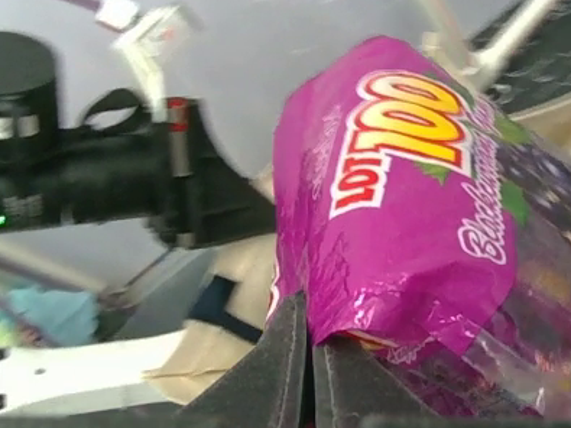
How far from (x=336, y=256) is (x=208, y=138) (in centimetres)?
30.5

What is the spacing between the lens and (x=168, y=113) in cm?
39.3

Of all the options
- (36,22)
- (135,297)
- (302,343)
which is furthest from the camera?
(135,297)

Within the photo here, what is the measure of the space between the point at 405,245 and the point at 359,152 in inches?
1.19

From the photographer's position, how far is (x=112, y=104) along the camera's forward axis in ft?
1.350

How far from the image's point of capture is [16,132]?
1.115 ft

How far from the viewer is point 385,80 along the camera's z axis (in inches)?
6.53

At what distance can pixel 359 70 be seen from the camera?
0.565 ft

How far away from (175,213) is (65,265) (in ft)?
1.831

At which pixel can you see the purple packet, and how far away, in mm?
(487, 247), 131 mm

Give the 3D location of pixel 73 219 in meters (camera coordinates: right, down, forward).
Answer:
(-0.130, 0.003, 0.392)

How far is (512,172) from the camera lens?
157mm

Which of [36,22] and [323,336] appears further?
[36,22]

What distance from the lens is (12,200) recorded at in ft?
1.221

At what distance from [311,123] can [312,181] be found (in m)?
0.025

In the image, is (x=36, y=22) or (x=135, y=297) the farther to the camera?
(x=135, y=297)

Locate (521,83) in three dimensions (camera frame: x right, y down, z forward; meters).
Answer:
(0.272, -0.151, 0.712)

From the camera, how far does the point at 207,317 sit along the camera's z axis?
46.2 cm
